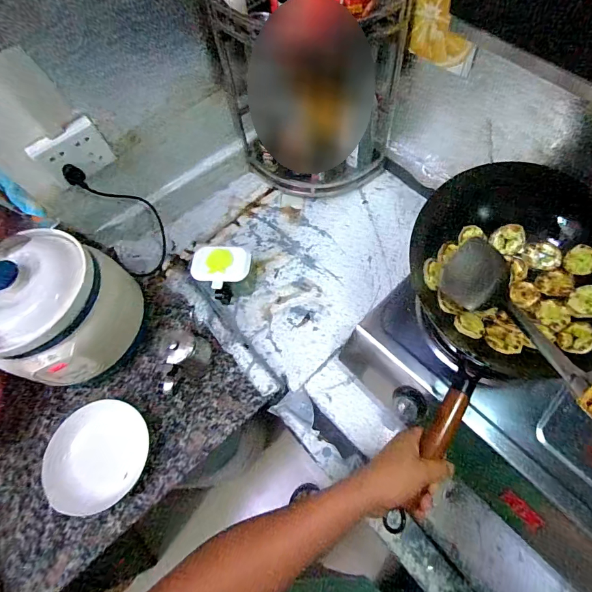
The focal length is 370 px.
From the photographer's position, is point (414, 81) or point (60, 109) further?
point (414, 81)

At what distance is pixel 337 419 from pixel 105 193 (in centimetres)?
60.7

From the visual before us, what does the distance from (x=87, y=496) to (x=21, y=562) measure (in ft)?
0.421

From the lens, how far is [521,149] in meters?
0.604

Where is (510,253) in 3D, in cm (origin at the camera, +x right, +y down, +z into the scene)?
(35.8, -7.3, 58.9)

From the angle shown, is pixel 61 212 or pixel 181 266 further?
pixel 181 266

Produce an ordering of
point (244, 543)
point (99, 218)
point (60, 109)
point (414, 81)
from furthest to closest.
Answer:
point (99, 218)
point (414, 81)
point (60, 109)
point (244, 543)

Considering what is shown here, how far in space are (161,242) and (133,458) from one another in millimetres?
432

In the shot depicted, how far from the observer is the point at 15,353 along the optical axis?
0.586 m

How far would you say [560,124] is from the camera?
53.5 cm

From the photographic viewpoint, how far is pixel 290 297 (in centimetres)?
79.4

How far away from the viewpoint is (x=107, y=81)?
2.037 feet

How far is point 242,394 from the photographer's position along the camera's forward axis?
70.4 cm

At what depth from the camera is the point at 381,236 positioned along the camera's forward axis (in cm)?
83.5

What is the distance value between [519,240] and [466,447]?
352 mm

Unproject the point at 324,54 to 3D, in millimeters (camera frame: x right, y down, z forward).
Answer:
(58, -473, 704)

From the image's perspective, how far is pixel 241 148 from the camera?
867 mm

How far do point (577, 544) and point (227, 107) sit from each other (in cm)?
98.6

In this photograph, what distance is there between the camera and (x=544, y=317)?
54.7 centimetres

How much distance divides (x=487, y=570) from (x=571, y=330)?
37.9 cm

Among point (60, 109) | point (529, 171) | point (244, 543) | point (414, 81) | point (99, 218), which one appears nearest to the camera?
point (244, 543)

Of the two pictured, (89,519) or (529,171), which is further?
(89,519)

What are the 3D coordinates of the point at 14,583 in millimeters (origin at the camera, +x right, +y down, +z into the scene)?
(-419, 431, 625)
